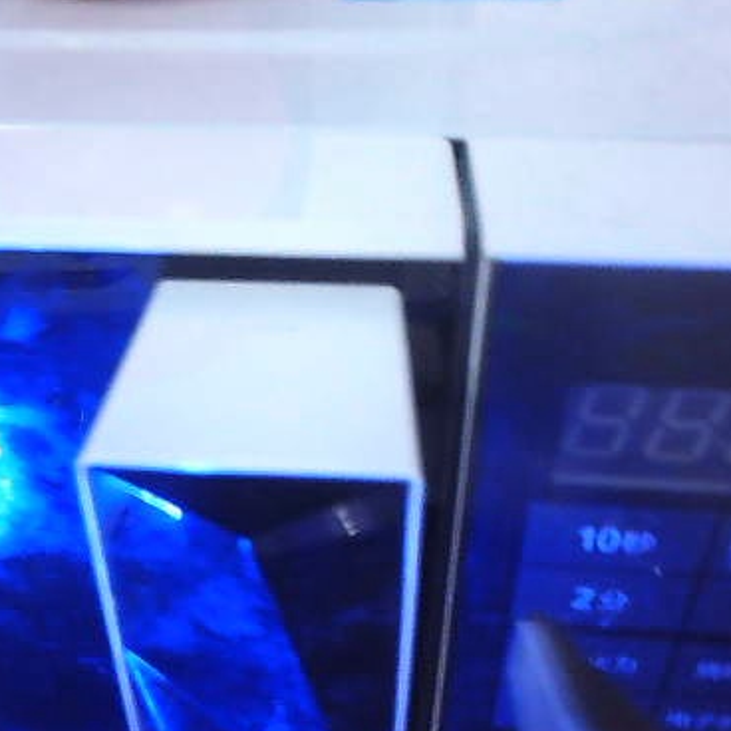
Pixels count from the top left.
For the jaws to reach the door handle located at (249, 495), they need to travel 0.006 m right, 0.014 m up and 0.005 m forward.
